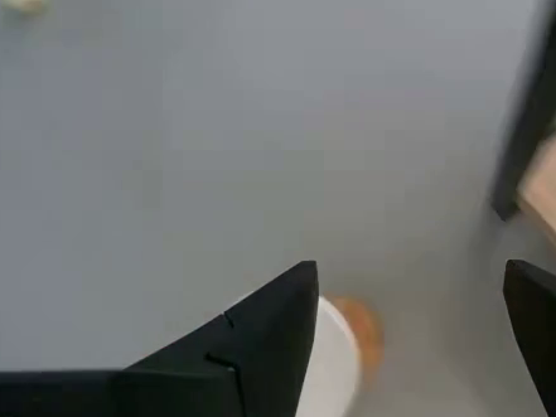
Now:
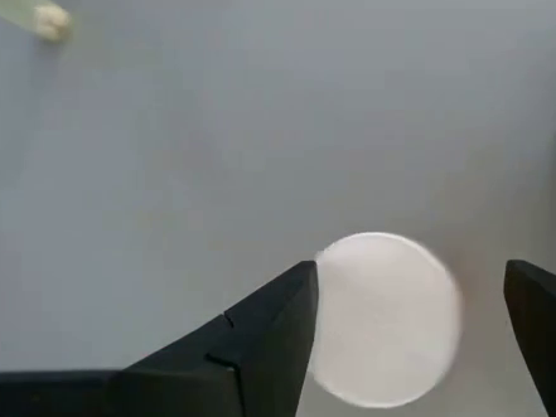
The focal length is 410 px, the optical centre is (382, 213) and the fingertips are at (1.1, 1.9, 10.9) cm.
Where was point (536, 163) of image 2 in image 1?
[459, 233]
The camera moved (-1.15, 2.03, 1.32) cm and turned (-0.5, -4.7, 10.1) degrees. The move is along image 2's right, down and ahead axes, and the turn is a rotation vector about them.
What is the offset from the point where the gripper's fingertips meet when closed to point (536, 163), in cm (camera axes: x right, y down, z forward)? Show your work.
Match in image 1: (459, 233)
Lens distortion: small
With the camera's turn undone = (459, 233) rotated by (0.5, 4.7, -10.1) degrees = (496, 213)
Disparity in y = 213 − 163 = 50 px
Pixels from centre = 213 − 213 = 0 px
Depth = (focal length × move down − pixels from centre × move ahead) ÷ disparity = (410 × 2.03 − 0 × 1.32) ÷ 50 = (832.3 − 0) ÷ 50 = 832.3 ÷ 50 = 16.6 cm
Right of the camera = (x − centre x) × depth ÷ focal length = (536 − 382) × 16.6 ÷ 410 = 6.2 cm
Down from the camera = (y − centre y) × depth ÷ focal length = (163 − 213) × 16.6 ÷ 410 = -2.0 cm
From the fingertips = (right, down, depth) − fingertips = (6.2, -2.0, 16.6) − (1.1, 1.9, 10.9) = (5.1, -3.9, 5.7) cm
Between the fingers? no
